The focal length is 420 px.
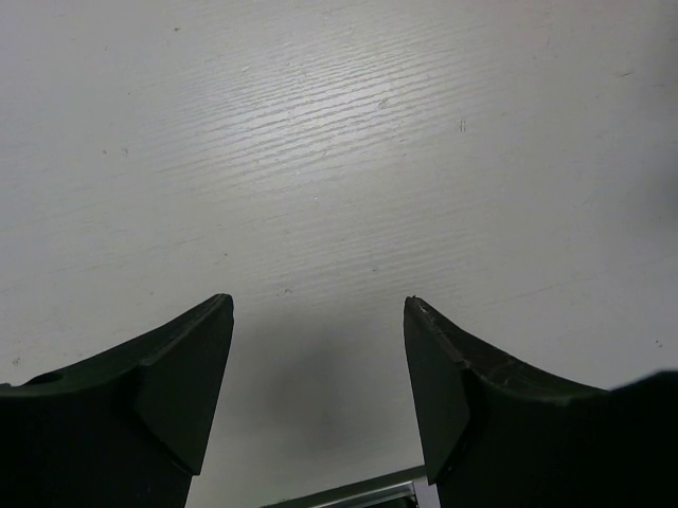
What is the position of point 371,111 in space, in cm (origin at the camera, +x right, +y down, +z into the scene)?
(2.3, -8.5, 24.1)

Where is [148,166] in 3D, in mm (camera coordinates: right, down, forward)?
(-106, -53, 240)

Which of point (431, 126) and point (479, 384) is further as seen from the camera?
point (431, 126)

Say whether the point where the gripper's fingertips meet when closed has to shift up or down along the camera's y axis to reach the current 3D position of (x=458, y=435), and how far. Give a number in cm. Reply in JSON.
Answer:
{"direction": "down", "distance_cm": 1.9}

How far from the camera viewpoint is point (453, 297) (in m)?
0.255

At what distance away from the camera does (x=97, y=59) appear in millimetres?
232

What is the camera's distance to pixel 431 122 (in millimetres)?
243

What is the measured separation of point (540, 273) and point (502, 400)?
22.0 cm

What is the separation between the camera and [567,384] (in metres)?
0.075

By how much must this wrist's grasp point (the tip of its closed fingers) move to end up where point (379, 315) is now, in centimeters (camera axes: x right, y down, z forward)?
(3.5, 1.9, 10.6)

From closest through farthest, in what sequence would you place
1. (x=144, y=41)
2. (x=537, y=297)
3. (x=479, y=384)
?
1. (x=479, y=384)
2. (x=144, y=41)
3. (x=537, y=297)

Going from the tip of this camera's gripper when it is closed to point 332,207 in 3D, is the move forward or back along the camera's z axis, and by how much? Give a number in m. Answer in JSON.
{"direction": "forward", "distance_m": 0.097}

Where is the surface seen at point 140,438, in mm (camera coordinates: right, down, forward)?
(-37, 35, 80)

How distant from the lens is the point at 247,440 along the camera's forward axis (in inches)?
10.29

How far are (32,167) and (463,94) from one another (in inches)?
9.99

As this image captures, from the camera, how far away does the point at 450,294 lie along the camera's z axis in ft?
0.837

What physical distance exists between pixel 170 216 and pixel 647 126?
0.291 metres

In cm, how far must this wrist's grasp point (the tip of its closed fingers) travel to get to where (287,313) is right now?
10.7

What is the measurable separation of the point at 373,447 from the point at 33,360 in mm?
217

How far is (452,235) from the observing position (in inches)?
9.88

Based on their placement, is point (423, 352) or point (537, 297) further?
point (537, 297)

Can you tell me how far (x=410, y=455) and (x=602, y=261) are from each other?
17.2 cm

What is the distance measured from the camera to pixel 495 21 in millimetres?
238

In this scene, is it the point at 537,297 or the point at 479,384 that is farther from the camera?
the point at 537,297

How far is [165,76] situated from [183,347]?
191 mm

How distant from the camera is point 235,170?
0.242m

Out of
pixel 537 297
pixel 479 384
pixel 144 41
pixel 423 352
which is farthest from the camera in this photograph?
pixel 537 297
